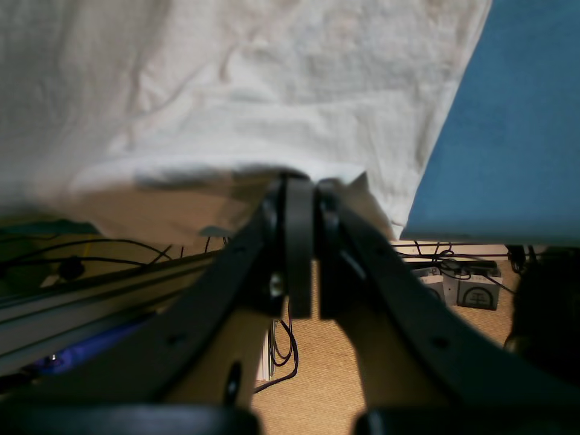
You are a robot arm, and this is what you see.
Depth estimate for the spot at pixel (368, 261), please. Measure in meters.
I'd estimate 0.078 m.
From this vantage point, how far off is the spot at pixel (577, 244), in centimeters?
Close to 18.6 cm.
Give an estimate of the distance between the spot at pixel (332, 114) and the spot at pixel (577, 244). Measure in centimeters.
Around 16.7 cm.
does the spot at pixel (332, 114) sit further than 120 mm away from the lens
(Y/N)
Y
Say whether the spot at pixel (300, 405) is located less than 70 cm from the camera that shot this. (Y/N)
N
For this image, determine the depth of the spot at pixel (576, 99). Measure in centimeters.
That's 18.2 cm.
